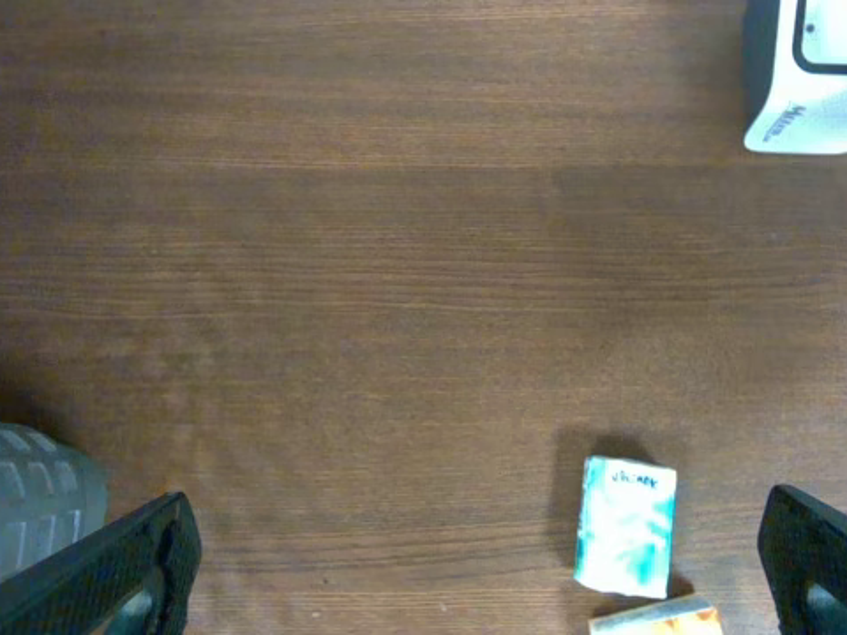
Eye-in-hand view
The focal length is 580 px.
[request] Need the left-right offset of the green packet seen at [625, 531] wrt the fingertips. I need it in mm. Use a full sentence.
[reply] The side-to-side move that centers the gripper on the green packet seen at [625, 531] is 84 millimetres right.
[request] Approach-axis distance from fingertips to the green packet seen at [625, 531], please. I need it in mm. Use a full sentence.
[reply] Counting only the direction the gripper points, the green packet seen at [625, 531] is ahead of the jaw tips by 179 millimetres.
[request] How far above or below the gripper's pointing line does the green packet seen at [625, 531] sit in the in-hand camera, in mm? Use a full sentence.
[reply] In the tool frame, the up-or-down offset from the tool line to the green packet seen at [625, 531] is 191 millimetres down.
